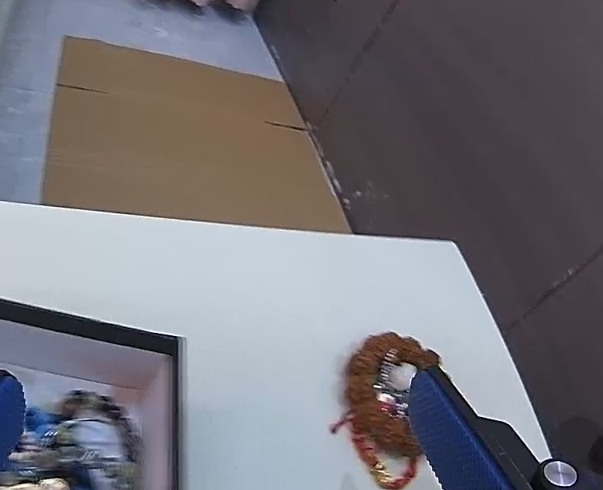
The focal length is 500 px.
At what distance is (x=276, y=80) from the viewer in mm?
1483

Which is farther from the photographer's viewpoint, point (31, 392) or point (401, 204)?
point (401, 204)

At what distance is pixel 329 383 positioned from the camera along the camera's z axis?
0.302 m

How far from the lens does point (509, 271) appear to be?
0.805 meters

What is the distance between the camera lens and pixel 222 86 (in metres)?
1.316

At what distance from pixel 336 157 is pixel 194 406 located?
1.053 metres

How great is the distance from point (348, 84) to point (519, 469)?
122.8 cm

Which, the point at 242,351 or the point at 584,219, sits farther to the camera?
the point at 584,219

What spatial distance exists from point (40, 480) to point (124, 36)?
1357 mm

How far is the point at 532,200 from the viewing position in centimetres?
77.5

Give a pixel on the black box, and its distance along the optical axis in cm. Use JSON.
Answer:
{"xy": [165, 467], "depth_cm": 17.5}

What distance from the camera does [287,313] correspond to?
0.320 m

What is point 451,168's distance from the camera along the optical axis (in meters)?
0.934

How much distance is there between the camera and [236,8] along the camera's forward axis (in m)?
1.722

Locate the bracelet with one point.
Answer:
(382, 371)

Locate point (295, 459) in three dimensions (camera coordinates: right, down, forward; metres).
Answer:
(0.000, 0.119, 0.258)

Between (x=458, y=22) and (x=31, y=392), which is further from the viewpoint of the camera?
(x=458, y=22)

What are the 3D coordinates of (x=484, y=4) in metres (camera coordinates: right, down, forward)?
(0.384, -0.469, 0.858)

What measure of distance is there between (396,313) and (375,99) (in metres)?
0.867
